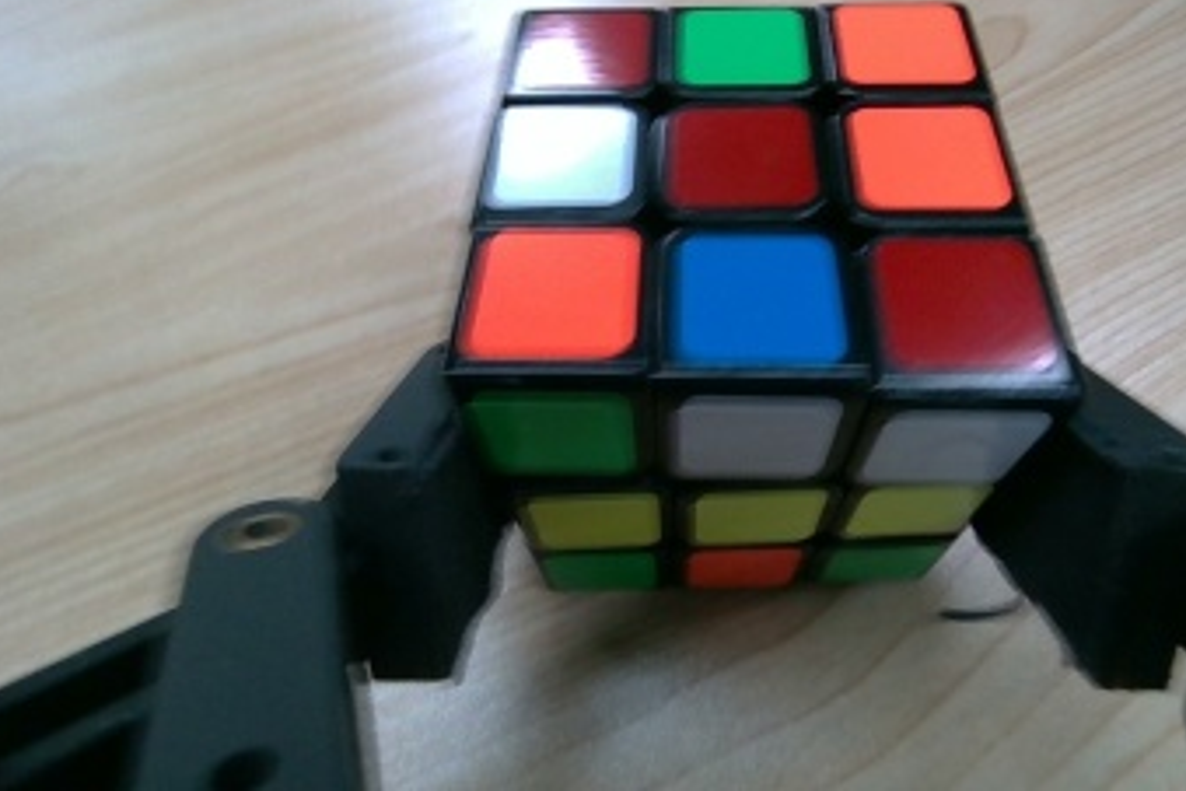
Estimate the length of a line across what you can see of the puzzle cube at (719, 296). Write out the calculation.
True size ≈ 5.3 cm
Edges: (458, 303), (1053, 289)
Apparent size = √((1053 - 458)² + (303 - 289)²) = 595 px
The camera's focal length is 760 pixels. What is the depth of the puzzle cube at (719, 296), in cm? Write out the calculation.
Distance = focal length · true size / apparent size = 760 · 5.3 / 595 = 6.8 cm
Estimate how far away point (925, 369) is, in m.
0.064
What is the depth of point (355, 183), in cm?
15.8
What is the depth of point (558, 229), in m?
0.071
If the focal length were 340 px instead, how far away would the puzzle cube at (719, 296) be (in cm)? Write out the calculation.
Distance = focal length · true size / apparent size = 340 · 5.3 / 595 = 3.0 cm
